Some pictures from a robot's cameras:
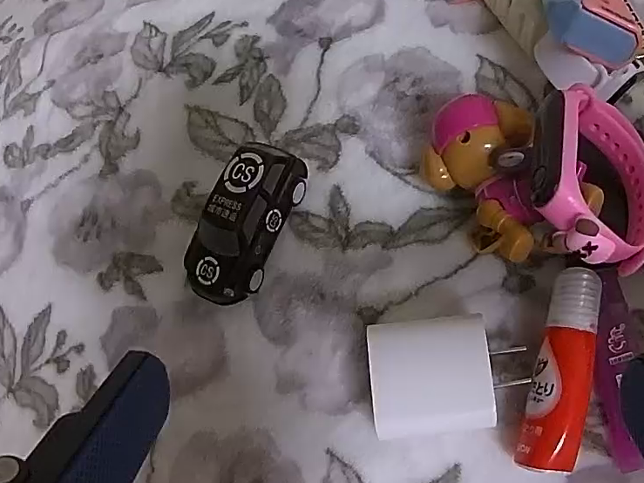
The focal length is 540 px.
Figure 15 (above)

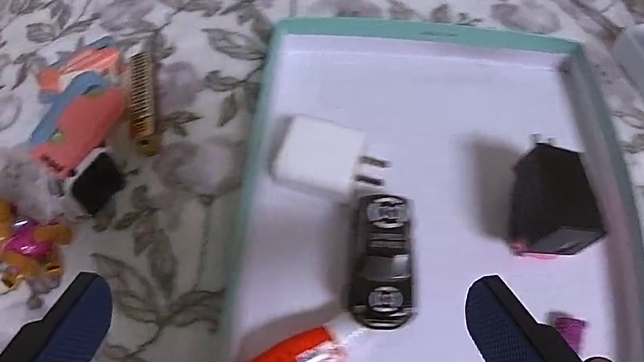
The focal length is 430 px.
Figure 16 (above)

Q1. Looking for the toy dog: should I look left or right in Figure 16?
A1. Left

